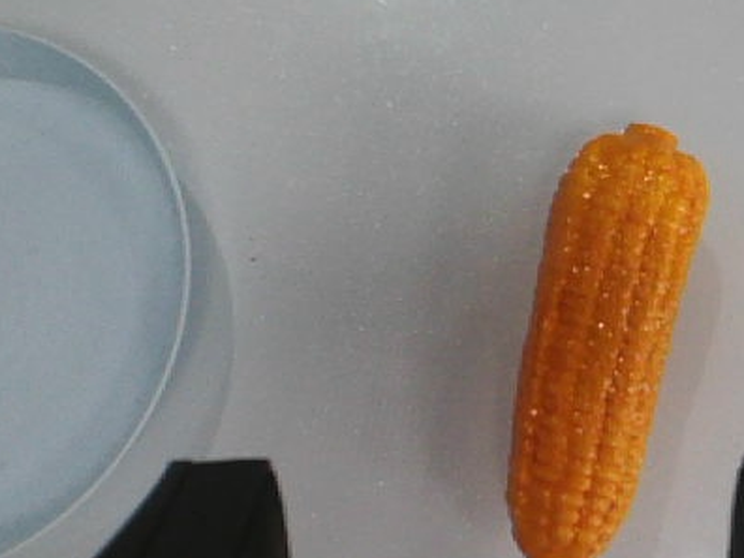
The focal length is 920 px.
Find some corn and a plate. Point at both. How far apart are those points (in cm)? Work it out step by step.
Corn: at (632, 198), depth ~ 26.7 cm
Plate: at (38, 220), depth ~ 32.4 cm
Offset in the image plane ~ 19.8 cm
Depth offset = 32.4 - 26.7 = 5.7 cm
Total distance = sqrt(offset in the image plane**2 + depth offset**2) = sqrt(19.8**2 + 5.7**2) = 20.6 cm
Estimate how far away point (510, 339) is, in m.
0.308
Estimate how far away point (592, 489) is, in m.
0.260
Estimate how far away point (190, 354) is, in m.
0.313
